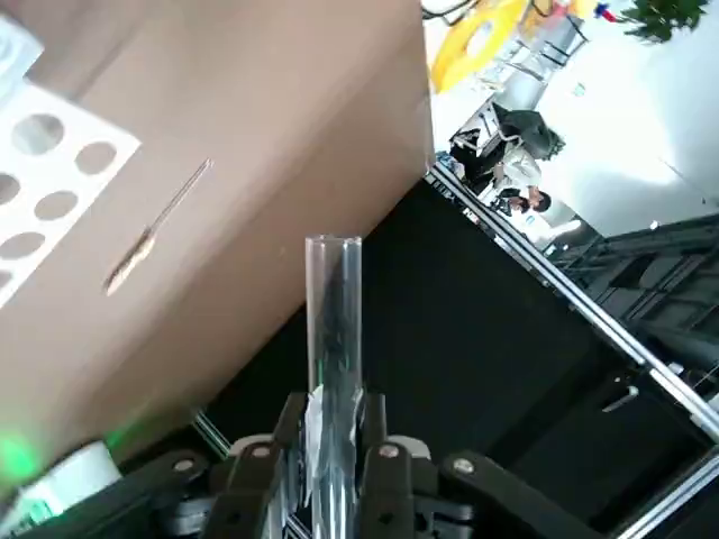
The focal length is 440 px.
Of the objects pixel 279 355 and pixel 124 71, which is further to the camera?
pixel 279 355

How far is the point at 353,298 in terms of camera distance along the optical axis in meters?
0.138

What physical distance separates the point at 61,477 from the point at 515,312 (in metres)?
1.166

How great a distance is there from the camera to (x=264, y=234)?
736 mm

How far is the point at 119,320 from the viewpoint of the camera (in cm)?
57.1

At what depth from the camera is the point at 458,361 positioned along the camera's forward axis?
4.409 feet

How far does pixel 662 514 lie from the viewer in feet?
3.822

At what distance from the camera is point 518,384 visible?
1.308 m

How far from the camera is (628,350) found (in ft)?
4.003

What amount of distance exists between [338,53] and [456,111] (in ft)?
2.227

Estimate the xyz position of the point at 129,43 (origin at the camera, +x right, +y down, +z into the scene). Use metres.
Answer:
(-0.159, -0.160, 0.297)

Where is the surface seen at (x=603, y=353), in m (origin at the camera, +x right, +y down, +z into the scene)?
(0.709, 0.227, 1.267)

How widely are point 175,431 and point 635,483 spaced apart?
1.381 metres

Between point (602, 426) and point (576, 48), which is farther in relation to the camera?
point (602, 426)

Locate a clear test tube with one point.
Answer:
[334,282]

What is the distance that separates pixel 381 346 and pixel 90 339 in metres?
0.945

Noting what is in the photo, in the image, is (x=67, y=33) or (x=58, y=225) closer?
(x=58, y=225)

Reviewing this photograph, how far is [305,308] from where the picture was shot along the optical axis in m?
1.440
